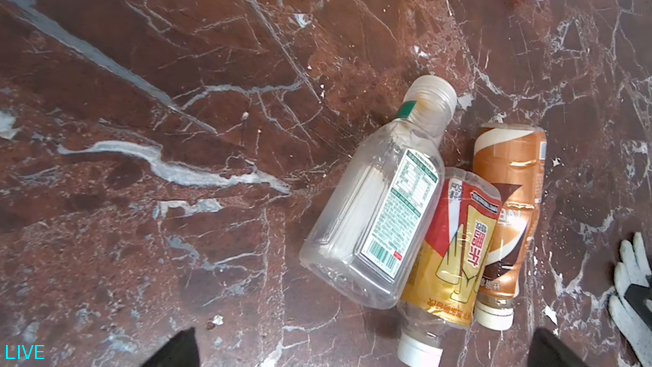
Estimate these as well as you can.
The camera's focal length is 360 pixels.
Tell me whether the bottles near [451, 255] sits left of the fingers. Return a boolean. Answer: false
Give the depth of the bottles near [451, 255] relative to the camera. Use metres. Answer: 0.252 m
